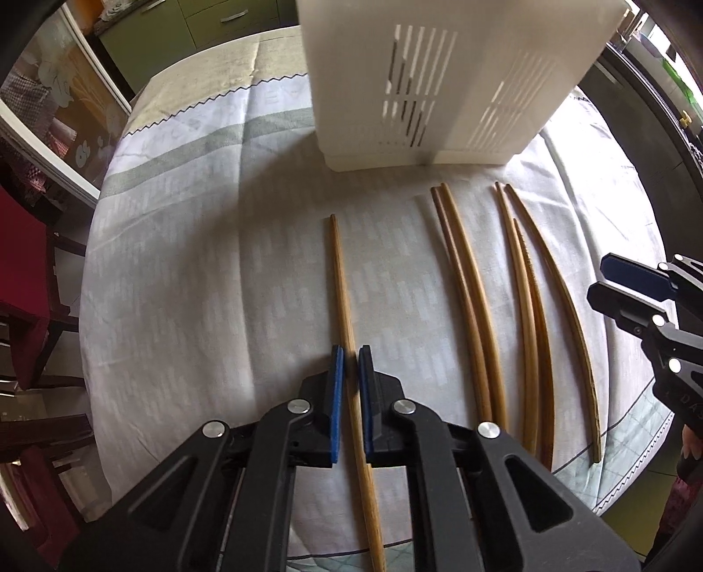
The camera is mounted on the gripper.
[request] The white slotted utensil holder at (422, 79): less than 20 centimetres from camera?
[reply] yes
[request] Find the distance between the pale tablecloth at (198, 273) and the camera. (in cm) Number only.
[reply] 13.7
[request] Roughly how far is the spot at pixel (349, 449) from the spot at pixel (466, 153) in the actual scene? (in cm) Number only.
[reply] 17.9
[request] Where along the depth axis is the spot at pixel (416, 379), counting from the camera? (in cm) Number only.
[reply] 12.7
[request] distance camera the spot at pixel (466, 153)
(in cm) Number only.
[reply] 13.9
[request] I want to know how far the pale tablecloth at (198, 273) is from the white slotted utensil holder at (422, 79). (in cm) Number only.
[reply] 15.0
